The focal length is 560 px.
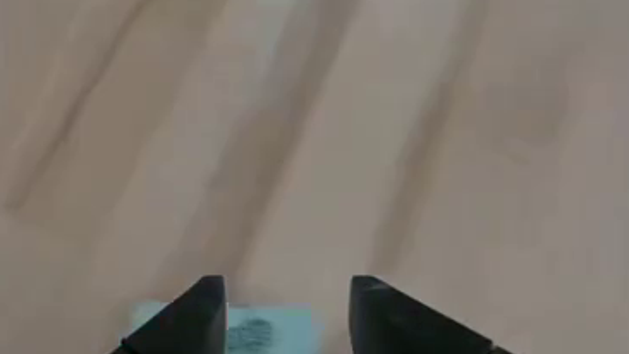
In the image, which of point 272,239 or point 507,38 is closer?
point 272,239

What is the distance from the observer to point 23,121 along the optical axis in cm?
18.0

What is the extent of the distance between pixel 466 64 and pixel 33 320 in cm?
18.8

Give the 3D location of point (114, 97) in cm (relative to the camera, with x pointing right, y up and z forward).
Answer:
(-7.1, 2.8, 19.0)

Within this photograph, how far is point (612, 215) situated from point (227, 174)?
15.4 cm

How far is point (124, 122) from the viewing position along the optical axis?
189 millimetres

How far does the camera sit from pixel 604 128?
248 millimetres

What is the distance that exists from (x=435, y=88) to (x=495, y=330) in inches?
3.68

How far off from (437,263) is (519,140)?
0.06 meters

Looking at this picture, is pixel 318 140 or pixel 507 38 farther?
pixel 507 38

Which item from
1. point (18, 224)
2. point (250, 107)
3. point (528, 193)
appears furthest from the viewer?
point (528, 193)

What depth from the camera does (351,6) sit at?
0.23m

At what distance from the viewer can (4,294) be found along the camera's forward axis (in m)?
0.16

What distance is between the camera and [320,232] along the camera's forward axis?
0.655ft

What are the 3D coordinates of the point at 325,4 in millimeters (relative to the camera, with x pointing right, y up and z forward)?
(3, 67, 223)

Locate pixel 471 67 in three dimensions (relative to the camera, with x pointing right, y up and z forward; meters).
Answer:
(0.061, 0.043, 0.236)

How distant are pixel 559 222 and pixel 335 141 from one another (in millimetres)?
93

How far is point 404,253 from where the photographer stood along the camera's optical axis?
205 millimetres

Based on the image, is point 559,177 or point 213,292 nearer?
point 213,292

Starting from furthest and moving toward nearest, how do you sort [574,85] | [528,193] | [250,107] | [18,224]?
[574,85] > [528,193] > [250,107] > [18,224]

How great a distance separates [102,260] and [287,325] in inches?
2.59

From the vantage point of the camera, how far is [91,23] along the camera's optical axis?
0.633 feet

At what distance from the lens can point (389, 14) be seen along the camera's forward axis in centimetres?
23.1
